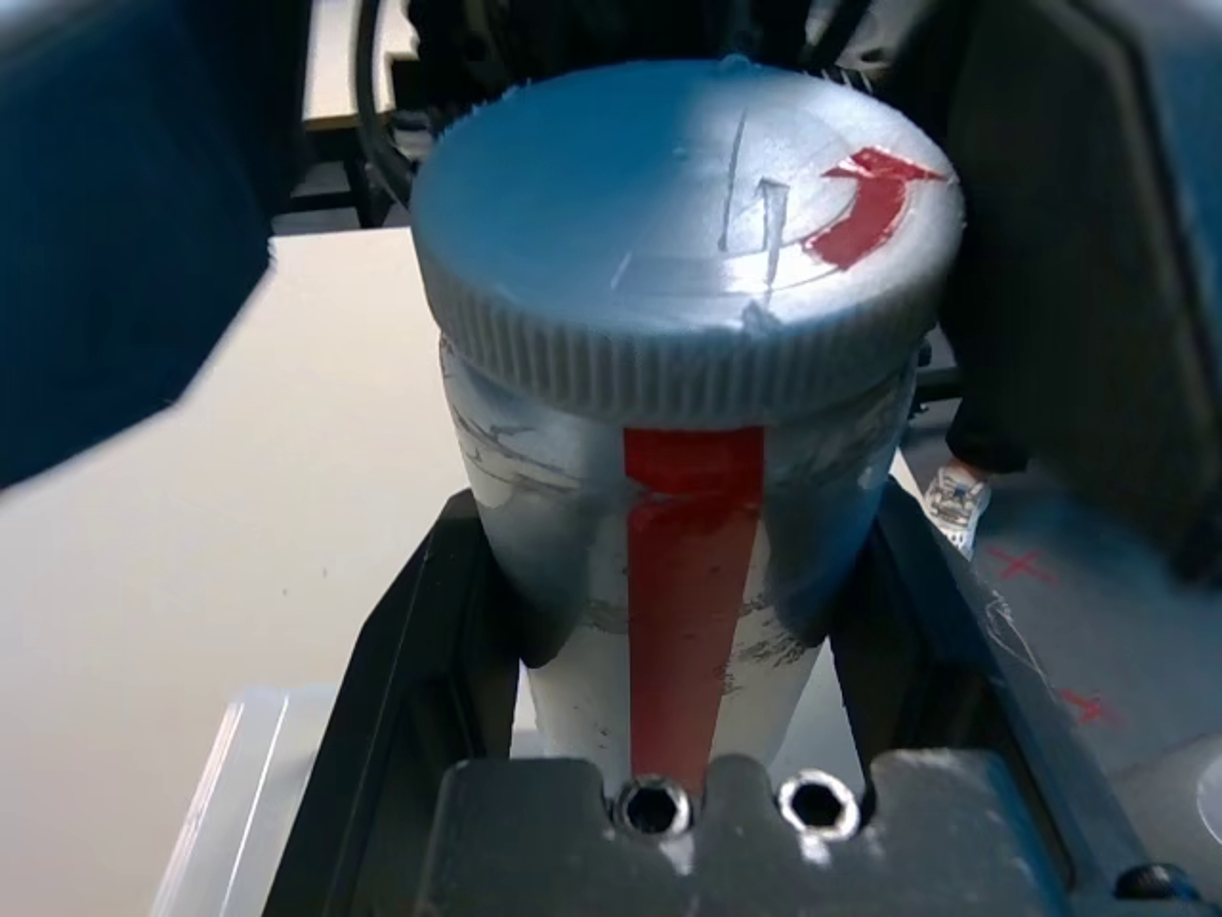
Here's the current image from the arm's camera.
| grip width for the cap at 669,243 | 4.9 cm |
